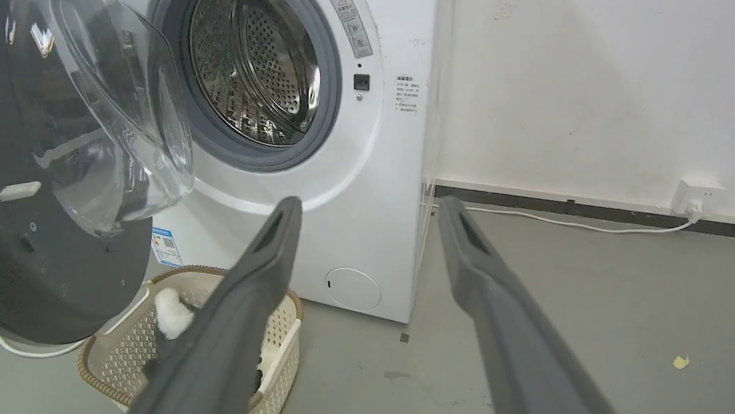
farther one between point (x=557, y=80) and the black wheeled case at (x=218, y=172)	No black wheeled case in this image
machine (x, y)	(x=369, y=205)
